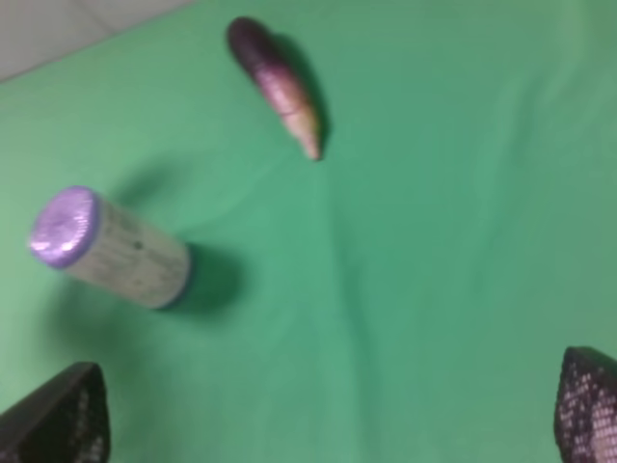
estimated depth of the surface at (576,255): 34.4 cm
the surface at (56,97) vs the surface at (207,277) depth delta: 22.4 cm
Distance (the surface at (305,367), the surface at (207,277)): 12.1 cm
the surface at (305,367) camera range: 39.8 cm
relative depth the surface at (114,167) wrt the surface at (134,381): 12.3 cm
the surface at (415,42) camera depth: 46.7 cm
3D distance between the surface at (134,381) and the surface at (576,255): 33.5 cm
d(the surface at (114,167), the surface at (415,42)): 31.6 cm
